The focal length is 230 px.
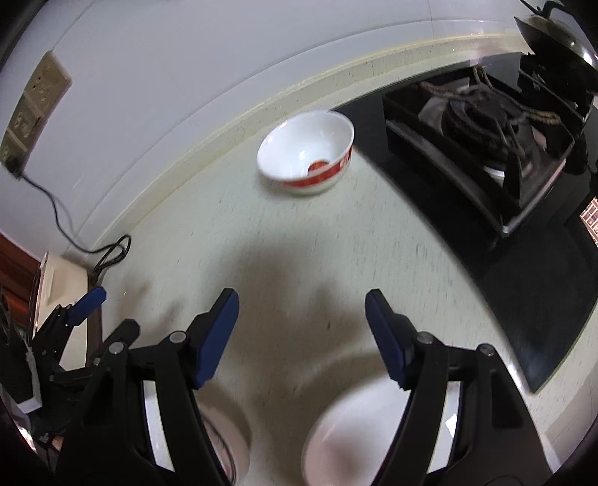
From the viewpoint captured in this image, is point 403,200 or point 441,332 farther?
point 403,200

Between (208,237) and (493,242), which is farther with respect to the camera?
(208,237)

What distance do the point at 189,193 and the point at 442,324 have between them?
0.397 m

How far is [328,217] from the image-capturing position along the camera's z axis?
0.784ft

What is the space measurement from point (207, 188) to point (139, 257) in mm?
183

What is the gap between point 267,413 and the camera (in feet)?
0.537

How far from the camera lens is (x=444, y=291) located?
0.164 m

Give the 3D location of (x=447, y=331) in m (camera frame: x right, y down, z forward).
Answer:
(0.118, 0.079, 0.148)

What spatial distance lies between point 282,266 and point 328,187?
0.334 feet

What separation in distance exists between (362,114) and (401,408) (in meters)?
0.343

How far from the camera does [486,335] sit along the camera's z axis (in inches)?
5.16

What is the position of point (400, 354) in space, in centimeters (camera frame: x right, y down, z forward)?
(3.5, 4.2, 6.8)

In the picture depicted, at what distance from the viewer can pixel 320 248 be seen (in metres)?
0.226

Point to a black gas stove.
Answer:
(486, 123)

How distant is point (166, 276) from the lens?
0.944ft

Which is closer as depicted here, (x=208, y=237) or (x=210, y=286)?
(x=210, y=286)

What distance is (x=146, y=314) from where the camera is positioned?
0.887 ft

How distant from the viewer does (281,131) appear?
9.83 inches

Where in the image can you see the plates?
(344, 441)
